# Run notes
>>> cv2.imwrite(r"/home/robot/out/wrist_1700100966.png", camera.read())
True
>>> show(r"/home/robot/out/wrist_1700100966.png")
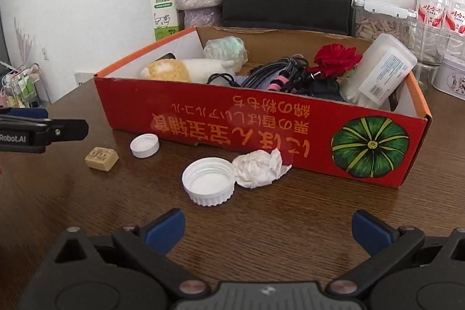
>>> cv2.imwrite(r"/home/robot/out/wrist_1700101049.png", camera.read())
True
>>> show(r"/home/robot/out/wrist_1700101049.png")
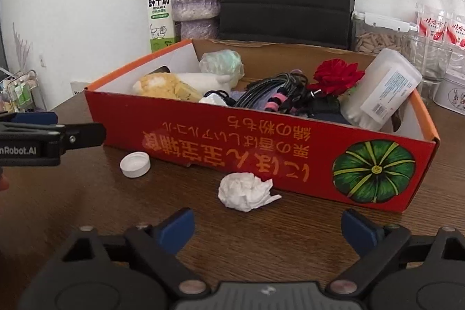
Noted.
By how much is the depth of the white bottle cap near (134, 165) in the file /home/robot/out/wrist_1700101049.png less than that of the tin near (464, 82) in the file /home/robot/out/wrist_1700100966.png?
12.7 centimetres

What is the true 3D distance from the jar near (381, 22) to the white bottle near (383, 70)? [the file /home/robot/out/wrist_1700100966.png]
22.9 centimetres

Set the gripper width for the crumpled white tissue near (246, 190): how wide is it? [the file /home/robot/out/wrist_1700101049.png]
2.8 centimetres

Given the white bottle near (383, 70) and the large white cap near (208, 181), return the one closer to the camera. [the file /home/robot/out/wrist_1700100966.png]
The large white cap

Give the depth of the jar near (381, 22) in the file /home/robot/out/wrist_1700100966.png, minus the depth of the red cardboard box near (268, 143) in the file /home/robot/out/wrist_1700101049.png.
19.4 centimetres

